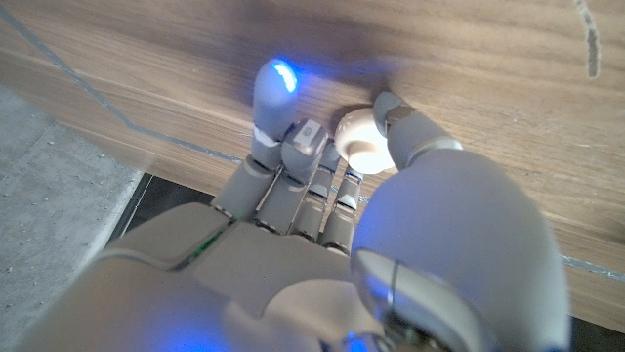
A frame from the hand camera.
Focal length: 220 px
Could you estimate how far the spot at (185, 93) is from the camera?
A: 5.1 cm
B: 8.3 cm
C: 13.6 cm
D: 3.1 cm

C

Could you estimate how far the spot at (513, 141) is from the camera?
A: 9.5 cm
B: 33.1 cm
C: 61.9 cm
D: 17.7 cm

A

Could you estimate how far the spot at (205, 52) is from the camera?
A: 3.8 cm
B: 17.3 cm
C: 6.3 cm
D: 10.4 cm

D

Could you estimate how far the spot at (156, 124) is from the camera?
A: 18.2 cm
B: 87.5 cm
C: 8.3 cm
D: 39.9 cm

A

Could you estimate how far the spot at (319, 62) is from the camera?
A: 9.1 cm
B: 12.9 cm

A

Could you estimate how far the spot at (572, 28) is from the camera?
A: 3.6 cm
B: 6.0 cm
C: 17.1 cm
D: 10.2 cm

B

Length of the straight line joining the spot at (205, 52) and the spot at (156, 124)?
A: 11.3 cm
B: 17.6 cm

A

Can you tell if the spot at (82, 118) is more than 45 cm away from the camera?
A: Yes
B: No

B

